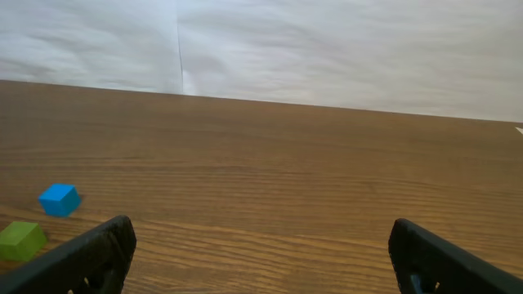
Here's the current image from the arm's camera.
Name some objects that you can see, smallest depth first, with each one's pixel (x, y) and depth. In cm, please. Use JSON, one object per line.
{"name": "green cube", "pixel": [20, 241], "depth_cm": 25.2}
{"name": "blue cube", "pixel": [60, 199], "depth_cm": 30.5}

